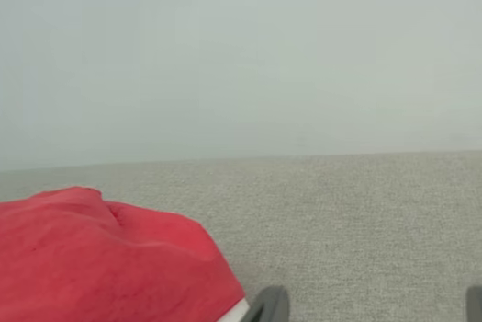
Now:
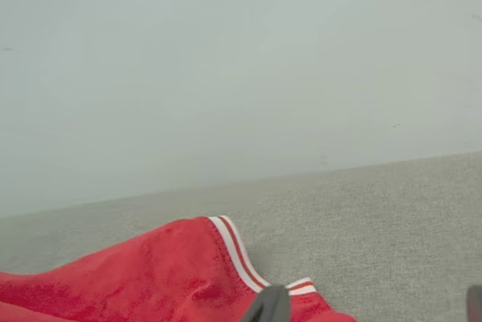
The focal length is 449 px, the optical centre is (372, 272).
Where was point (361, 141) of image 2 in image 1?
[345, 125]
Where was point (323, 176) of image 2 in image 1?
[298, 162]
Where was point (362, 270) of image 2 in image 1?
[332, 288]
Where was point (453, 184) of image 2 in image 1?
[448, 187]
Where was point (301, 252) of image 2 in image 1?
[261, 256]
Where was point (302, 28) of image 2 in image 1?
out of view
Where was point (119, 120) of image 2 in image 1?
[71, 76]
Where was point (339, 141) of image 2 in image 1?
[320, 122]
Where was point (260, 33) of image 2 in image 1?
out of view
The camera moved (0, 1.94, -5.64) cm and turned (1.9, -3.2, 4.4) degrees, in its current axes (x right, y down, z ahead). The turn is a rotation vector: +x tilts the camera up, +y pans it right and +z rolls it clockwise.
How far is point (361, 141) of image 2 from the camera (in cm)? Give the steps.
Match in image 1: (345, 125)
Lens distortion: small
Without the rotation = (345, 125) rotated by (-1.9, 3.2, -4.4) degrees = (360, 143)
Disparity in y = 143 - 141 = 2 px, too small to triangulate
Estimated depth ≈ 61.4 cm
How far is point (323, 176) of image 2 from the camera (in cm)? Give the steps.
Match in image 1: (298, 162)
Lens distortion: small
Without the rotation = (298, 162) rotated by (-1.9, 3.2, -4.4) degrees = (316, 183)
Disparity in x = 316 - 323 = -7 px, too small to triangulate
Estimated depth ≈ 46.1 cm
